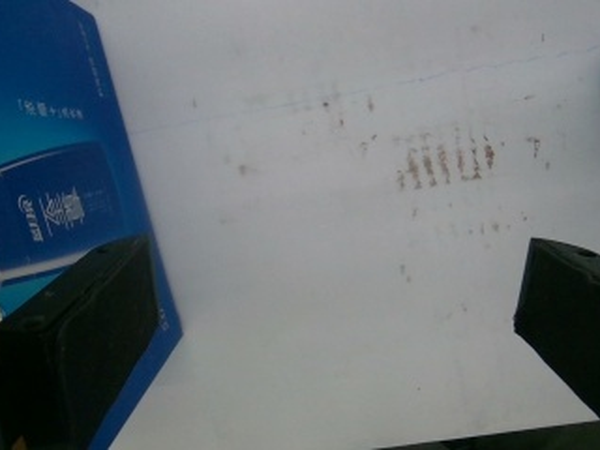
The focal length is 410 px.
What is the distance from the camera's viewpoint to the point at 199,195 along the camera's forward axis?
30.5 cm

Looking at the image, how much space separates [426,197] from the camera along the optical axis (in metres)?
0.306

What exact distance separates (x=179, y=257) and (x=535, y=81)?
0.955 ft

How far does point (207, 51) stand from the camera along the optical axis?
0.928 feet

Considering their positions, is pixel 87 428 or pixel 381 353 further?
pixel 381 353

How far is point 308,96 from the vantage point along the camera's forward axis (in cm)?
29.0

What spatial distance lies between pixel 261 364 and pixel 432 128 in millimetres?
229

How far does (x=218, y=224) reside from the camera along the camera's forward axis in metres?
0.310

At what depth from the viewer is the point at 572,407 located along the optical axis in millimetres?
346

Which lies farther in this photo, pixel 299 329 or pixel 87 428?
pixel 299 329

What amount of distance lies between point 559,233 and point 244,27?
0.915 ft

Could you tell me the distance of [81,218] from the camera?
21.7cm

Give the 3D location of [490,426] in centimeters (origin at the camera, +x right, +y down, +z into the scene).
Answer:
(16.4, 17.4, 35.0)

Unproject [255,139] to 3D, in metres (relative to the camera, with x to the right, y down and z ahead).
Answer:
(-0.032, -0.062, 0.296)

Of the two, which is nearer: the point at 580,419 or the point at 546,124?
the point at 546,124

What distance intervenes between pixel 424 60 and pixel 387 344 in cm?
21.8

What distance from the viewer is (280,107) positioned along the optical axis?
0.291 meters
